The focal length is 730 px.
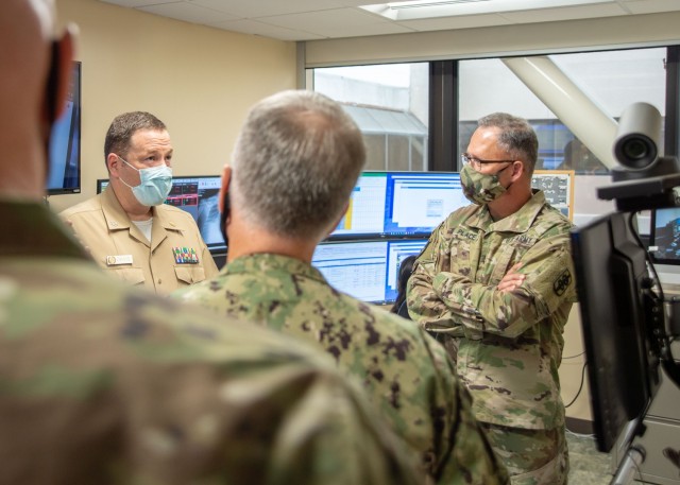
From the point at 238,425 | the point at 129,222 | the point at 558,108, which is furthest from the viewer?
the point at 558,108

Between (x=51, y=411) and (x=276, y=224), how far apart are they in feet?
2.54

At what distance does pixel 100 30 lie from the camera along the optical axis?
153 inches

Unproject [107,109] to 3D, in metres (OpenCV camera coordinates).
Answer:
(-1.26, -0.72, 3.97)

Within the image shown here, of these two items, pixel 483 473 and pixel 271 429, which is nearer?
pixel 271 429

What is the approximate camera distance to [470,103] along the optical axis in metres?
4.84

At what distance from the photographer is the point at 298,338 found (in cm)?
106

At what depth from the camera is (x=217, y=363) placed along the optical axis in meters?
0.37

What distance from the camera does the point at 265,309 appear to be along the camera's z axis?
108cm

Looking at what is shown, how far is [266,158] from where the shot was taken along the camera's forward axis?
1.10m

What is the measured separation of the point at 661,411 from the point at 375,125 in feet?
9.13

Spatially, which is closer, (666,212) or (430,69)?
(666,212)

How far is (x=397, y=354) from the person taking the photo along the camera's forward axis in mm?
1087

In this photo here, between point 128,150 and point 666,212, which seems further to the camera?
point 666,212

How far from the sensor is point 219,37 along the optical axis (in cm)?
464

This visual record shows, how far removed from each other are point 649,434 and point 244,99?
10.3 feet

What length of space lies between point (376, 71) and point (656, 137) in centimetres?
399

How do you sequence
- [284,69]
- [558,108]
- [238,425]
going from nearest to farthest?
[238,425]
[558,108]
[284,69]

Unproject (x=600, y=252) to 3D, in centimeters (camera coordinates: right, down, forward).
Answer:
(42, 2, 117)

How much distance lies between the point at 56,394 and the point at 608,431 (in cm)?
98

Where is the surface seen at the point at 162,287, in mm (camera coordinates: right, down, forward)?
(-564, 141, 2322)

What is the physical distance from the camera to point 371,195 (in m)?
3.61

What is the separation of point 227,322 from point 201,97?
4.33 m
